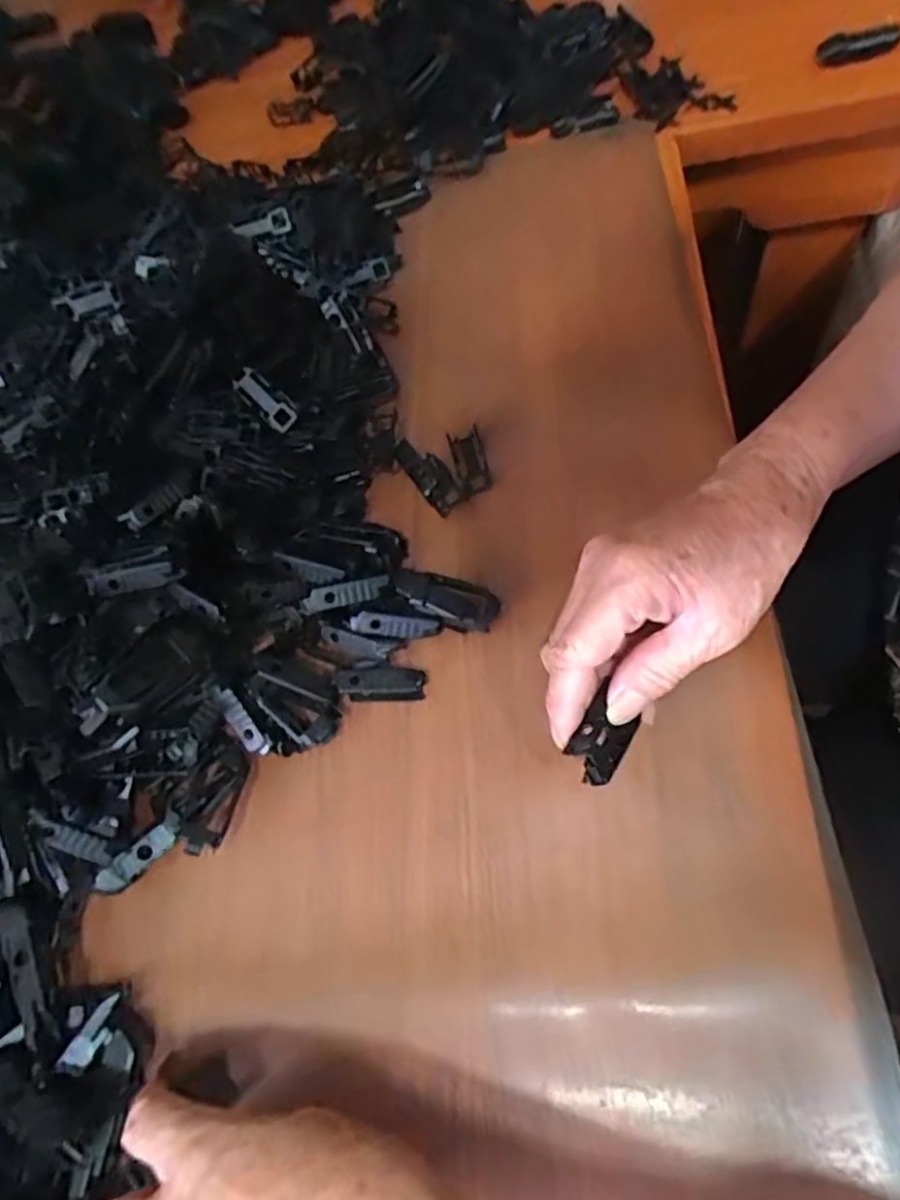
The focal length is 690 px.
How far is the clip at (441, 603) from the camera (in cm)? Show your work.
Endpoints: (392, 581), (498, 616)
Actual size ~ 5.9 cm
Apparent size = sqrt((498 - 392)**2 + (616 - 581)**2) = 112 px
Distance = focal length * actual size / apparent size = 690 * 5.9 / 112 = 36.3 cm
